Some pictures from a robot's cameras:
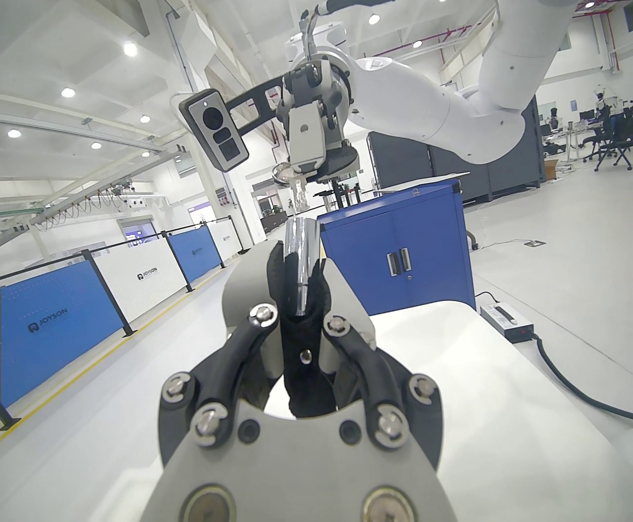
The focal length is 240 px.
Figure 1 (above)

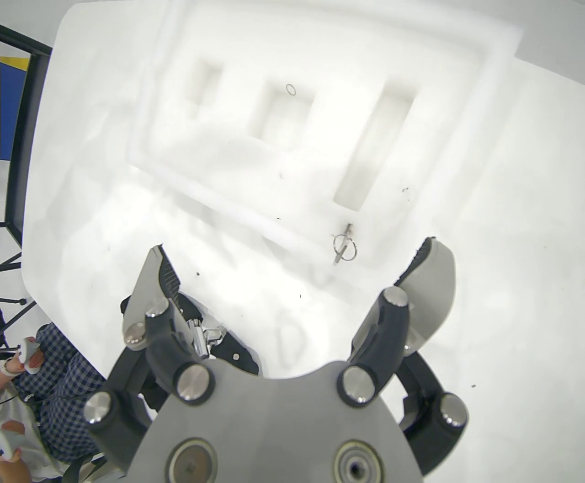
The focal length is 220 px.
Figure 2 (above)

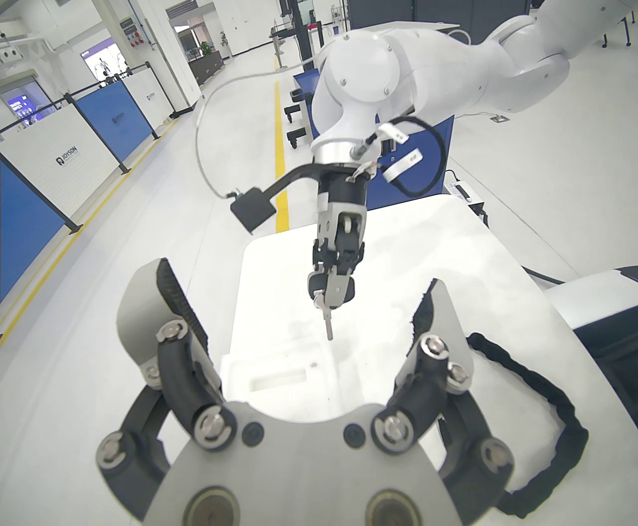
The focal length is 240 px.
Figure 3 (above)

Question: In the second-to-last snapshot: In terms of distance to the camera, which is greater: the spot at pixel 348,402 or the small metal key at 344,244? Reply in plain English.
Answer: The small metal key at 344,244 is further away.

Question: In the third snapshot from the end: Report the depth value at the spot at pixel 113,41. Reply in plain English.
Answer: 3.15 m, roughly.

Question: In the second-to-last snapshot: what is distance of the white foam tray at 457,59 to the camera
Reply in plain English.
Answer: Roughly 0.14 m.

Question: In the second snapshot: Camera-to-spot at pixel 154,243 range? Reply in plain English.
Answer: Roughly 0.30 m from the viewpoint.

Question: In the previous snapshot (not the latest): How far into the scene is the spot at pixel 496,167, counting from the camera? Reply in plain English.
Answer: 0.16 m.

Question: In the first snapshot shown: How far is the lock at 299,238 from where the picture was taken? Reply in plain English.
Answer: About 0.12 m.

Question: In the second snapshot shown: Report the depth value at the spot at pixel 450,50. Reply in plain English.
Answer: Close to 0.14 m.

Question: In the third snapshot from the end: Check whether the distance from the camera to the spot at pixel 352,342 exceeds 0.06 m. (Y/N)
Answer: Y

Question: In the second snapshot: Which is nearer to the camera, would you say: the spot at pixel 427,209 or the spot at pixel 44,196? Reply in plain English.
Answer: The spot at pixel 427,209 sits closer.

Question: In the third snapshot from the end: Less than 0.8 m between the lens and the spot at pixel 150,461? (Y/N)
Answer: N

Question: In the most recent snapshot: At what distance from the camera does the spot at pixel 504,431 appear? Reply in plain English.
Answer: 0.30 m or so.

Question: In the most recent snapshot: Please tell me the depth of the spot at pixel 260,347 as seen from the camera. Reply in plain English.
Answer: Around 0.48 m.

